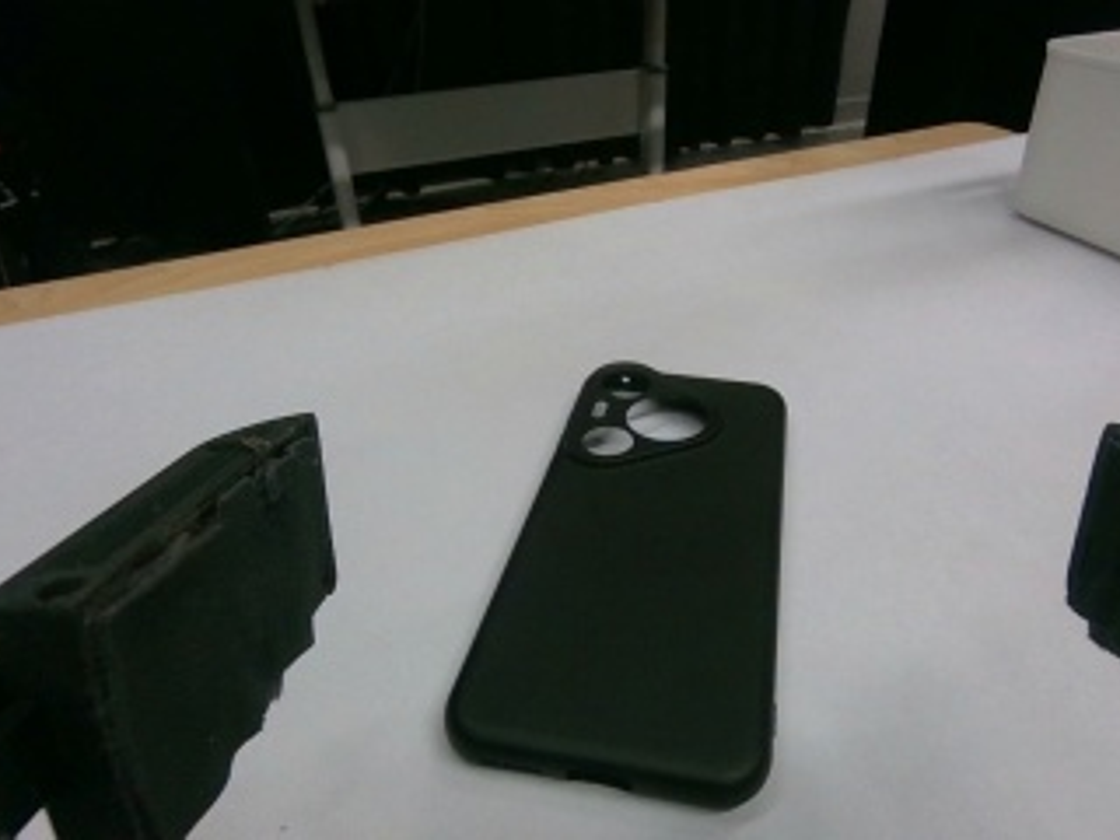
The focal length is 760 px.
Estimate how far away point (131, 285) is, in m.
0.420
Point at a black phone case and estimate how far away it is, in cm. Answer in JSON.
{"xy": [610, 691], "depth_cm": 18.3}
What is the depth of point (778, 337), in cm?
34.1
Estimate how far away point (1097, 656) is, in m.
0.205
